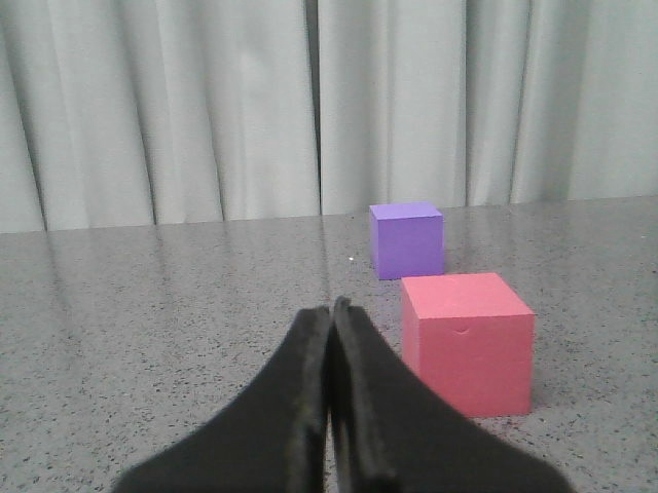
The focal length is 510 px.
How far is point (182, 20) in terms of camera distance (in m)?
0.653

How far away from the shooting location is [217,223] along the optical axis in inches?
28.20

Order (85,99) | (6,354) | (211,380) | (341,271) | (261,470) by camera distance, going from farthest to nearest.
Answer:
1. (85,99)
2. (341,271)
3. (6,354)
4. (211,380)
5. (261,470)

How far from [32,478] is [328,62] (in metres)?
0.563

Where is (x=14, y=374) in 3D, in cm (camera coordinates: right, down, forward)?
(-21.5, 10.1, 34.9)

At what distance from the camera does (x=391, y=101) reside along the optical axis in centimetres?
70.1

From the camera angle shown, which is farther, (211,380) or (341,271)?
(341,271)

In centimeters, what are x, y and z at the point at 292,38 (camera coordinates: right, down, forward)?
(-4.9, -24.6, 66.7)

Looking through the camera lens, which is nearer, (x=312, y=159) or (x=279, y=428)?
(x=279, y=428)

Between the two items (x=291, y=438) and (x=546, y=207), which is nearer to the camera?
(x=291, y=438)

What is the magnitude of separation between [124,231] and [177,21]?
287mm

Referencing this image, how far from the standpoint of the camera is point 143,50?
0.679 meters

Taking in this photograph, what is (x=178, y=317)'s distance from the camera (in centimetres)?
42.3

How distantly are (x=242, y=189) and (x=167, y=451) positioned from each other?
68.1cm

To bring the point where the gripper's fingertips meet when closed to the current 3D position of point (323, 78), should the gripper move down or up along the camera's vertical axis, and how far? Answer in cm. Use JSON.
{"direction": "up", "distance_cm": 23.1}

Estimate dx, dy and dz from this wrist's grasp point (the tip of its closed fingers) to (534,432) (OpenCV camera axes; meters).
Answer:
(0.106, 0.074, 0.148)

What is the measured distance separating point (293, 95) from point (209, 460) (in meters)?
0.662

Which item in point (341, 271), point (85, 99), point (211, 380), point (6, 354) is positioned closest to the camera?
point (211, 380)

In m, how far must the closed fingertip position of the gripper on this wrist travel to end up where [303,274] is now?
0.384

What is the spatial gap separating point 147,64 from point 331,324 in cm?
67.3

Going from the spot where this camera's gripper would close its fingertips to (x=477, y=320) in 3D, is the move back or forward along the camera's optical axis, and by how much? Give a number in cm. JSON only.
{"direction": "forward", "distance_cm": 14.7}

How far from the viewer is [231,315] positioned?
0.419 m

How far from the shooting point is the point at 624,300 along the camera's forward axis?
412 millimetres

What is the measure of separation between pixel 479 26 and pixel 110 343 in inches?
23.20

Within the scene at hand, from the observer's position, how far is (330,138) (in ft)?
2.286

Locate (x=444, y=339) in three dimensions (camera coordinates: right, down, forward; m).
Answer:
(0.060, 0.059, 0.266)

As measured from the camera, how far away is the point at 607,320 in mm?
379
